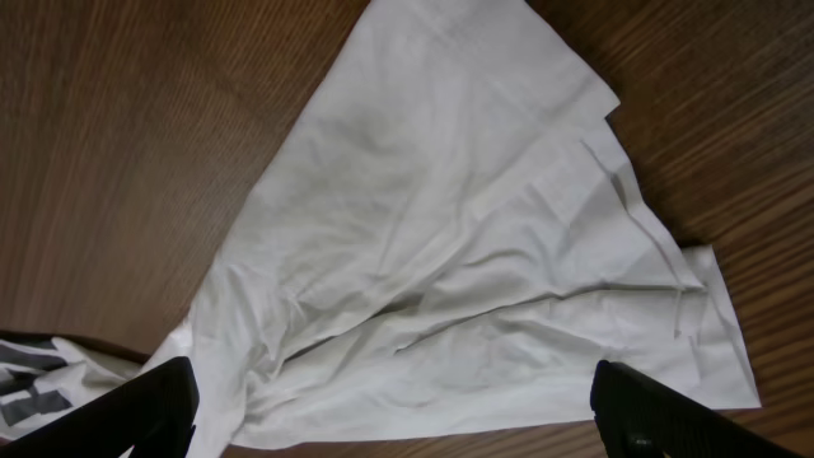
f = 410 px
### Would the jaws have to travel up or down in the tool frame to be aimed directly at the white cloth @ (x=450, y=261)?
down

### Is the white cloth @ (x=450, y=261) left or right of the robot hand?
right

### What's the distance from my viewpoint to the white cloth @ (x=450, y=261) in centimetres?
19.9cm

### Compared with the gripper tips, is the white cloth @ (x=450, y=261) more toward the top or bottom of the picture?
top

